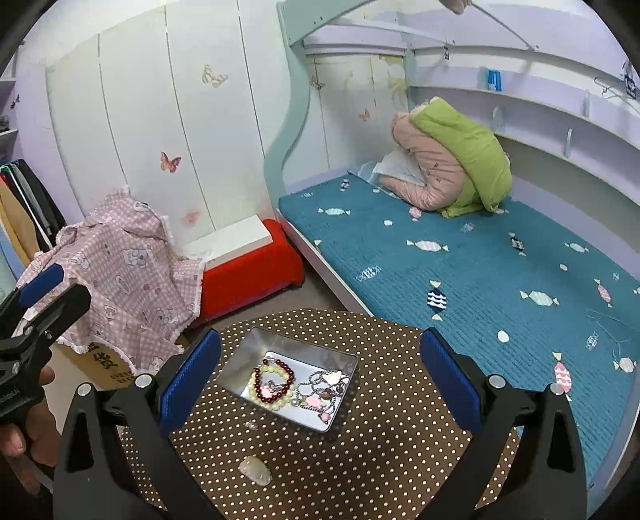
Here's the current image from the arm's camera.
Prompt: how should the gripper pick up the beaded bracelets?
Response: pinch one gently by its beads and lift slowly so it doesn't snag on the others.

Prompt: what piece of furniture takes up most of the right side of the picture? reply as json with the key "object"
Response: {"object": "bed"}

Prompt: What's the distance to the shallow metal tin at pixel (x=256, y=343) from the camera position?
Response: Approximately 314mm.

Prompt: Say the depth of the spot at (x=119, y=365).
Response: Approximately 670mm.

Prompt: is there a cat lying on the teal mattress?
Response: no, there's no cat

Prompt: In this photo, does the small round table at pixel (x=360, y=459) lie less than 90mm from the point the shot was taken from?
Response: No.

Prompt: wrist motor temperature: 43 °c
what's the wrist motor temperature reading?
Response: 43 °c

